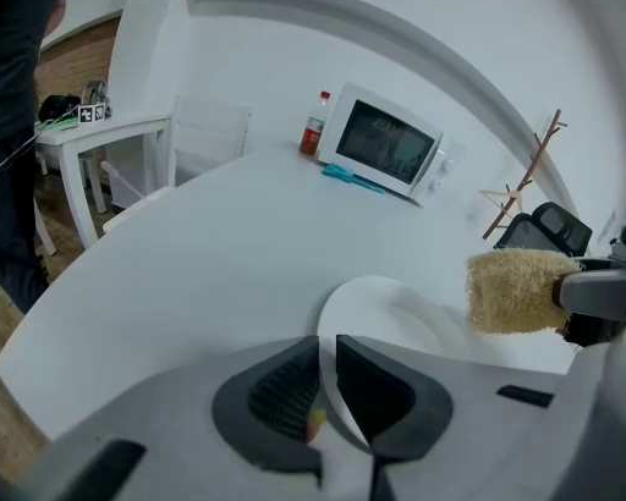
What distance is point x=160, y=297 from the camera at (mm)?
Roughly 100 millimeters.

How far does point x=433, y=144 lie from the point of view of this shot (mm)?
Close to 443 millimeters.

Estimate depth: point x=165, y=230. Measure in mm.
145 millimeters.

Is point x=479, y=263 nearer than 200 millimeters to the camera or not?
yes

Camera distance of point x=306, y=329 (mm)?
The camera is 119 millimeters from point x=306, y=329.

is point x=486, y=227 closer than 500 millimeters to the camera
no

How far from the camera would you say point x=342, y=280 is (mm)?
170 millimeters.

